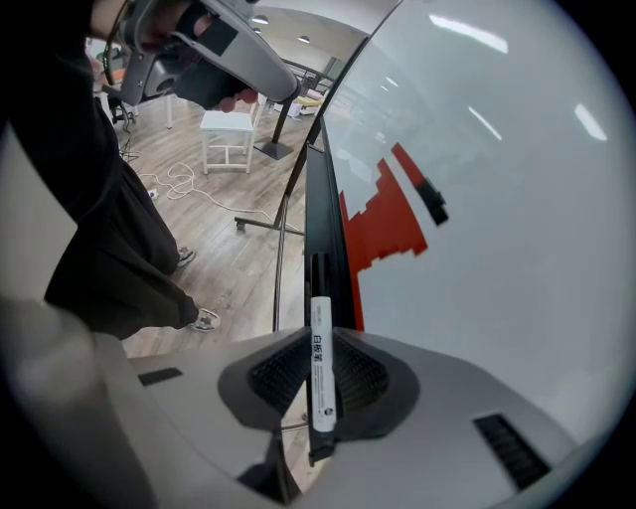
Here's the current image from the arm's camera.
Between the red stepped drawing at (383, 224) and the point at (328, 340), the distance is 10.9 cm.
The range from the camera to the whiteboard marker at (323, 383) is 10.1 cm.
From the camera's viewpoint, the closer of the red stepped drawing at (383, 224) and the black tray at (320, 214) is the red stepped drawing.
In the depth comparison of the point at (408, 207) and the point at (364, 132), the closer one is the point at (408, 207).
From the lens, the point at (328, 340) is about 10.9 cm away.
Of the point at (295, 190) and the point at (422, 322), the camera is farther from the point at (295, 190).
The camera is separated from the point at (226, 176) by 112.2 cm.
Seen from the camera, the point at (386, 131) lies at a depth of 13.7 cm.
